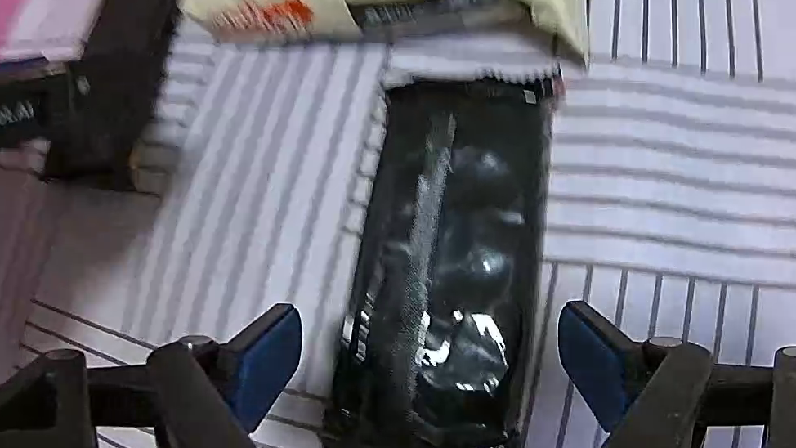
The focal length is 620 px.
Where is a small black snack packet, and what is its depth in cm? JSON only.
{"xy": [435, 351], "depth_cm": 13.8}
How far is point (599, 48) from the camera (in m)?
0.199
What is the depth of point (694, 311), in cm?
16.3
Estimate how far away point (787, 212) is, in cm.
16.7
